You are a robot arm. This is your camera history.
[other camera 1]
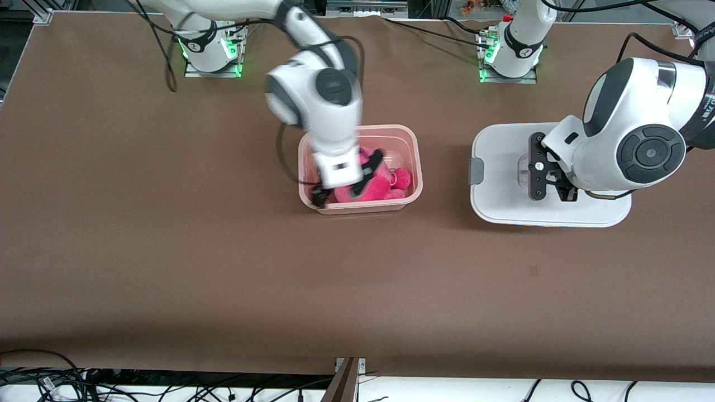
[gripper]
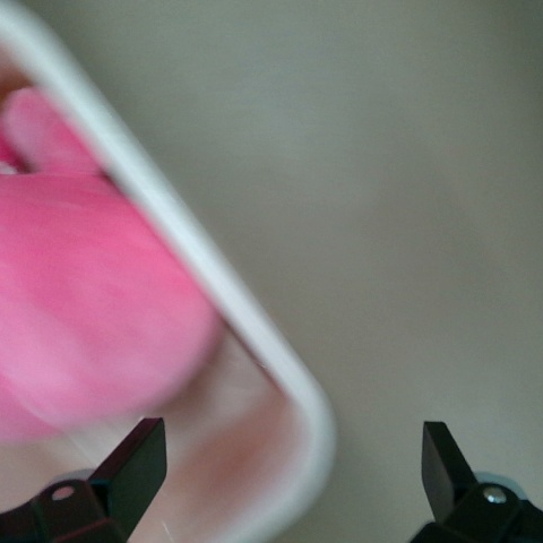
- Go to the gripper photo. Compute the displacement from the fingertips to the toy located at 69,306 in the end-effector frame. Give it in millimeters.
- 135 millimetres to the left, 31 millimetres up and 90 millimetres forward, relative to the hand.
